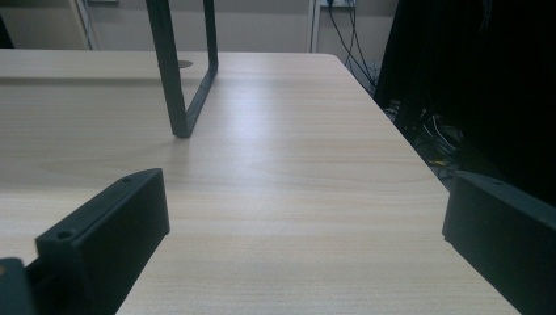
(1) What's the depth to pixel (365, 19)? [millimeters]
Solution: I'd say 1352 millimeters.
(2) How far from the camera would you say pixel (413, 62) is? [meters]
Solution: 1.187 meters from the camera.
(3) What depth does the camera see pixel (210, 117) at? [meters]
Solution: 0.278 meters or so.
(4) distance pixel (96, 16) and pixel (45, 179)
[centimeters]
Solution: Roughly 143.0 centimeters.
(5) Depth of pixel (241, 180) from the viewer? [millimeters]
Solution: It's 194 millimeters away.
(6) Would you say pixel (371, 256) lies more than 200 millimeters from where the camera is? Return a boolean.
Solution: false
